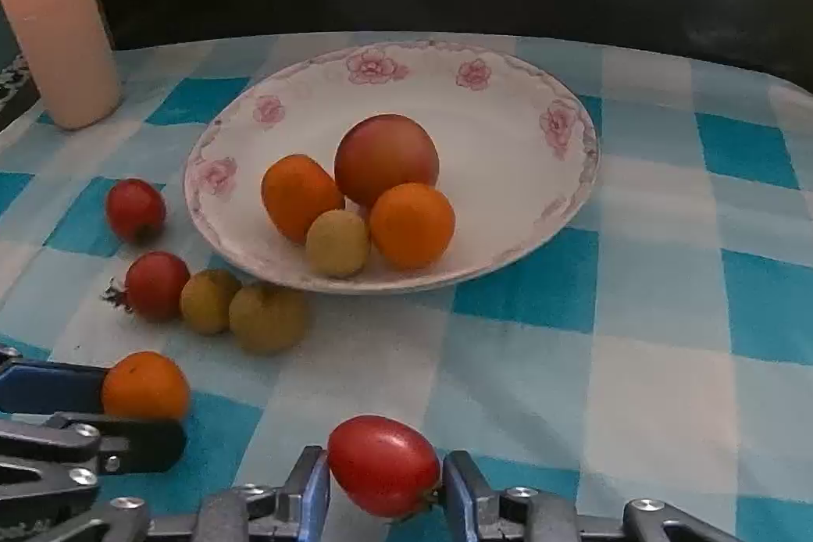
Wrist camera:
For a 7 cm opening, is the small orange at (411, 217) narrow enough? yes
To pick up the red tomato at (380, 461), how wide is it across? 2.8 cm
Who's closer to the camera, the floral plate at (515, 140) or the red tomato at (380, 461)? the red tomato
